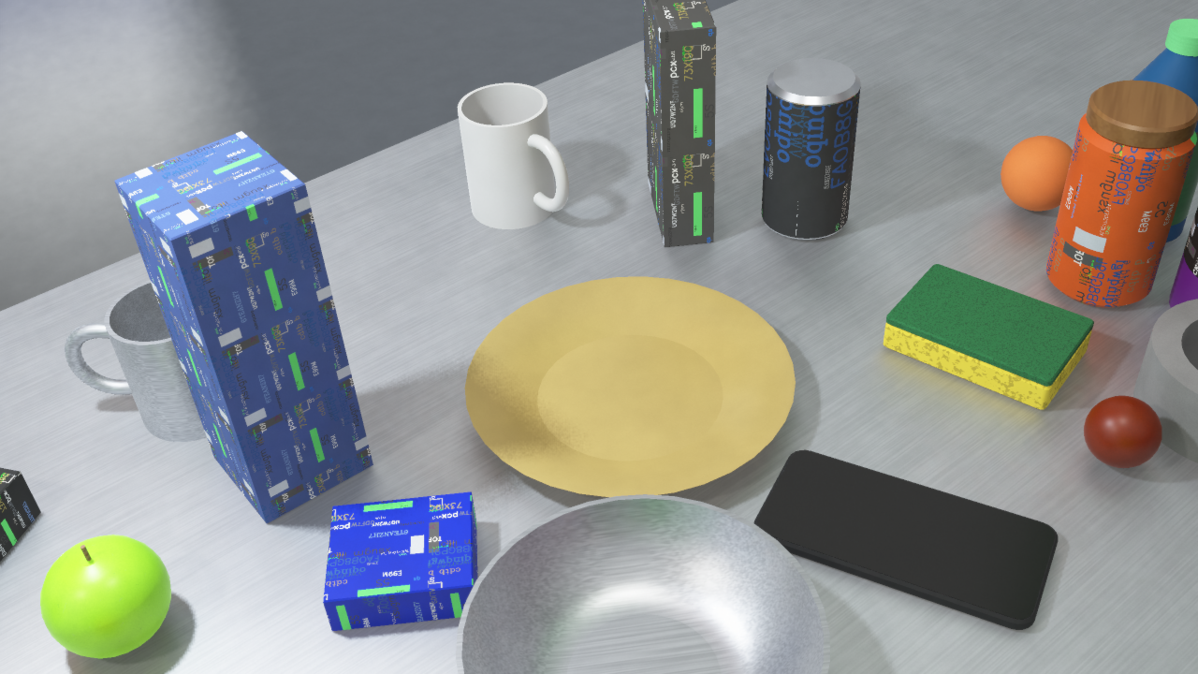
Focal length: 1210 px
the spot at (115,630) z-depth	62.4 centimetres
the box at (401,561) z-depth	66.3 centimetres
the ball at (1036,172) z-depth	89.5 centimetres
